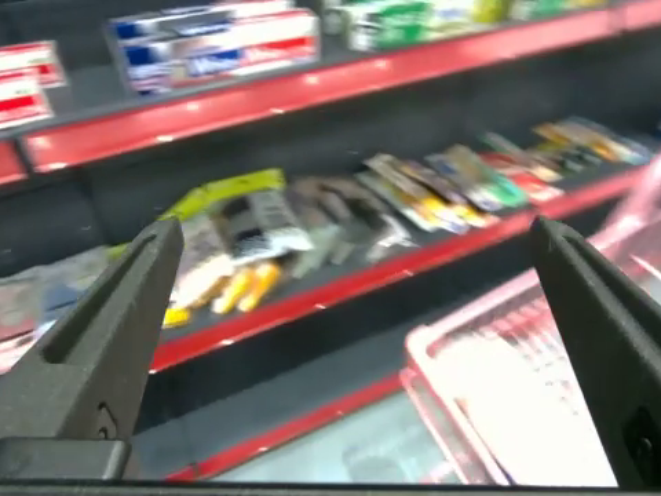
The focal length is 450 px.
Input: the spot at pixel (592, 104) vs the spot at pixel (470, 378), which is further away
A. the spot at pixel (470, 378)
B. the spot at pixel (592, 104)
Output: B
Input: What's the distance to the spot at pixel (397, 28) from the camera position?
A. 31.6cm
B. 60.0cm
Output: B
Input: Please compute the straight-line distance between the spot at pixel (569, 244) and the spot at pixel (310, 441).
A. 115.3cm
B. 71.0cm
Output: A
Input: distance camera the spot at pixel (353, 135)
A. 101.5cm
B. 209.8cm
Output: A
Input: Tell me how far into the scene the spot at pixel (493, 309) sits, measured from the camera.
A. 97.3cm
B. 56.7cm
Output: B
